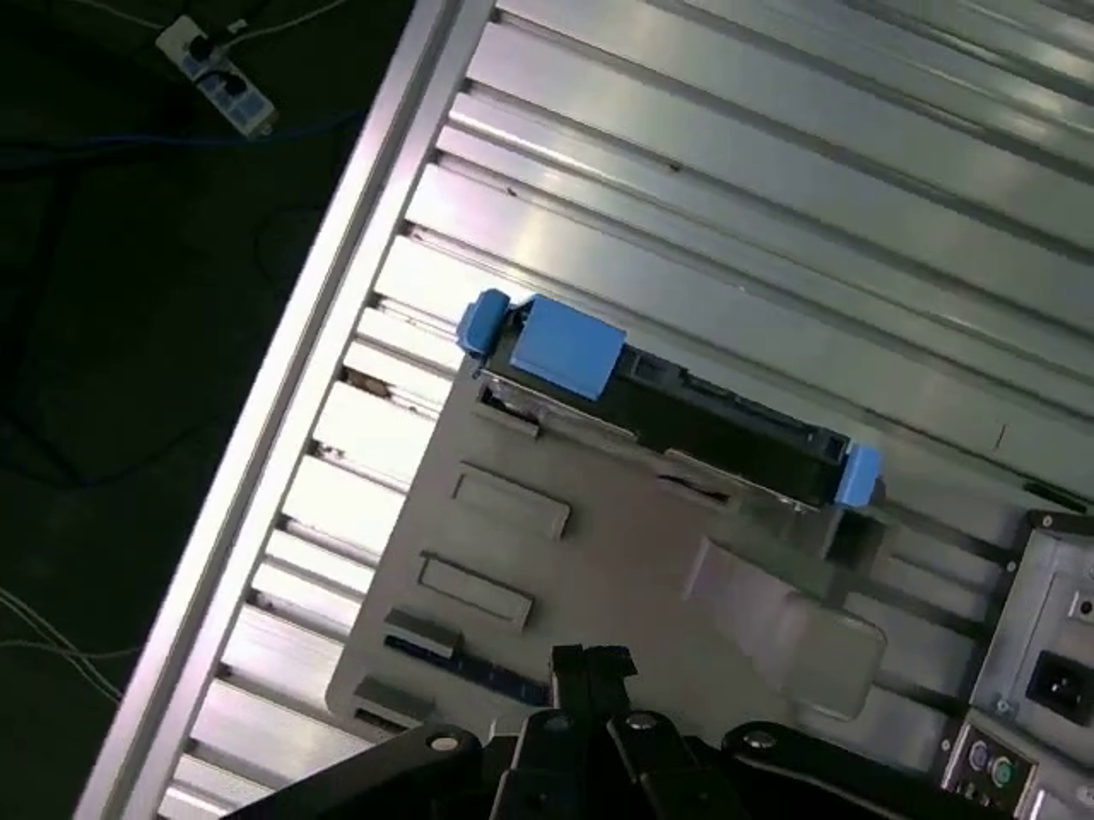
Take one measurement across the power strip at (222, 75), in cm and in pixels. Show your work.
Physical size: about 7.0 cm
Edges: (204, 93), (233, 65)
Size in the image = sqrt((233 - 204)^2 + (93 - 65)^2) = 40 px
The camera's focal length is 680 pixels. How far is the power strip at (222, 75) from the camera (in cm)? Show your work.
Distance = focal length * physical size / size in the image = 680 * 7.0 / 40 = 119.0 cm
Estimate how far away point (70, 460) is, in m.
1.15
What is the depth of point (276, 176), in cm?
116.7
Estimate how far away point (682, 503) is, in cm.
32.8
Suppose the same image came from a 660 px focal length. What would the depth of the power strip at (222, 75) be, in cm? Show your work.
Distance = focal length * physical size / size in the image = 660 * 7.0 / 40 = 115.5 cm
